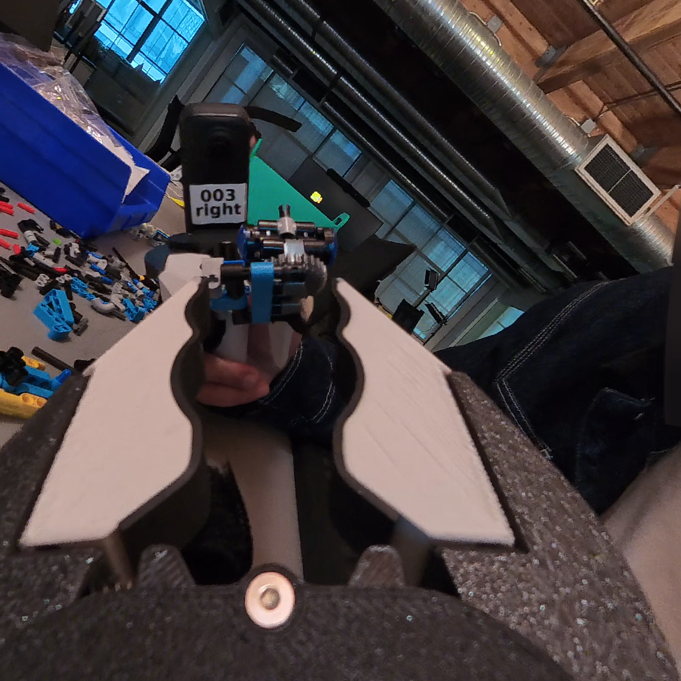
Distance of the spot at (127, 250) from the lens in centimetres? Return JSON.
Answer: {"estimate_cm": 52.8}
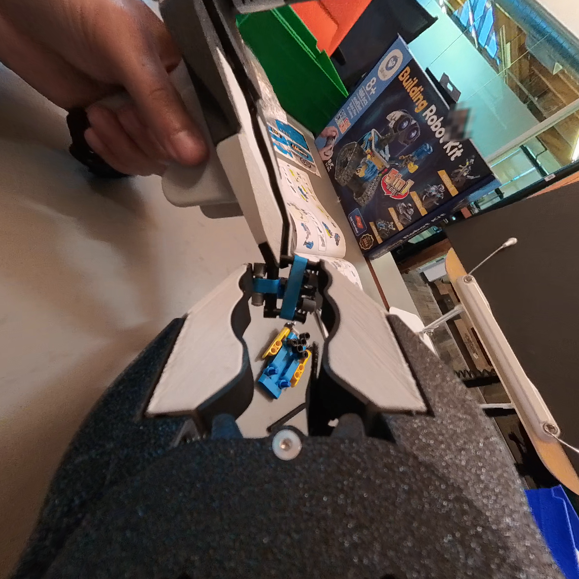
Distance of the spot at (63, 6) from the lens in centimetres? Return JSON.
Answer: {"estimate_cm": 10.8}
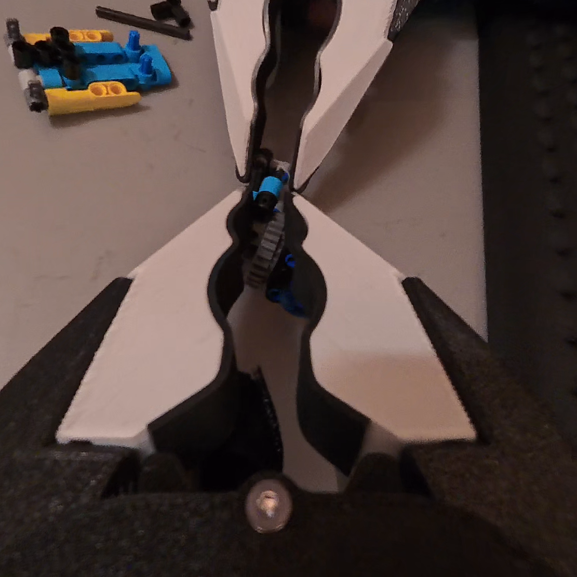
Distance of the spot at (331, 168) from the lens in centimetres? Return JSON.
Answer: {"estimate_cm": 20.5}
